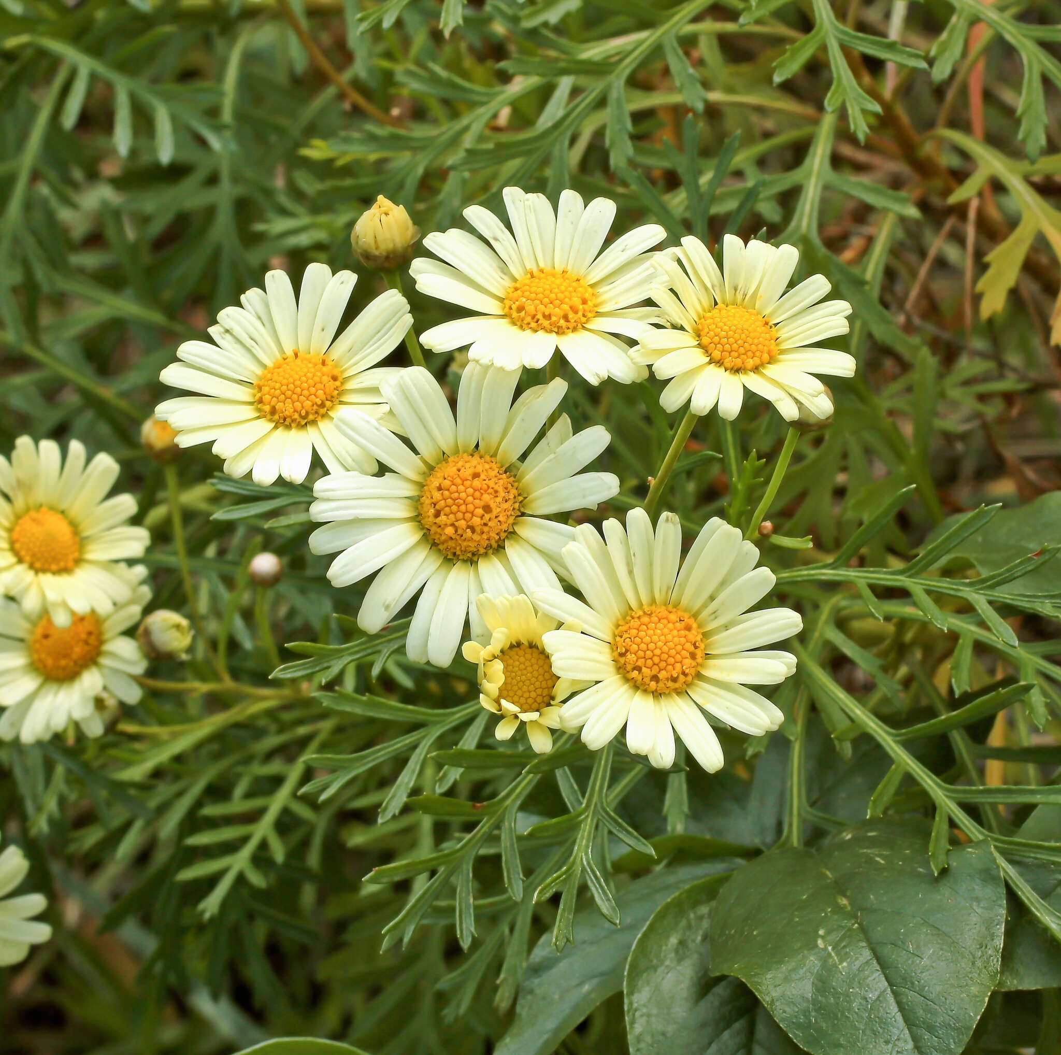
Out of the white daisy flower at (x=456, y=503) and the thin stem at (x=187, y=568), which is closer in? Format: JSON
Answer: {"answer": "white daisy flower"}
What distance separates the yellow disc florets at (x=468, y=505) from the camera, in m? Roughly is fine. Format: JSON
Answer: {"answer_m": 0.28}
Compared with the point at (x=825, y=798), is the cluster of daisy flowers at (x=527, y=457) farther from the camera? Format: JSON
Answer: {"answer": false}
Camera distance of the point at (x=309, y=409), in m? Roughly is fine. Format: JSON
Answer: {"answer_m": 0.29}
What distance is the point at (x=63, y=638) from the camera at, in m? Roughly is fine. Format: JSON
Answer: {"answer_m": 0.35}
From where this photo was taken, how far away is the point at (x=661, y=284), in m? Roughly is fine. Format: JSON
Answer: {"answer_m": 0.28}
